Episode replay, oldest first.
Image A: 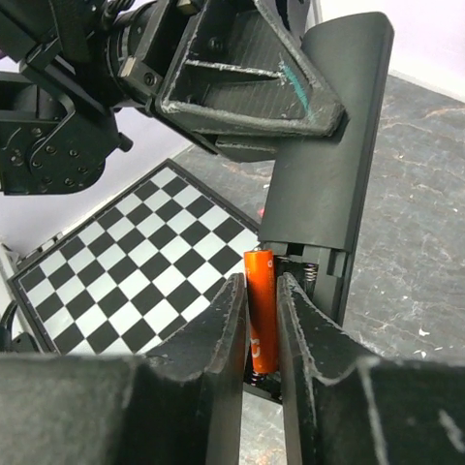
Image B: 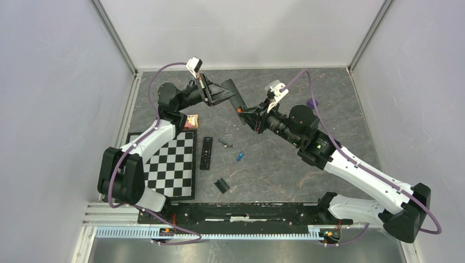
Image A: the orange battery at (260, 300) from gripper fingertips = 10 millimeters
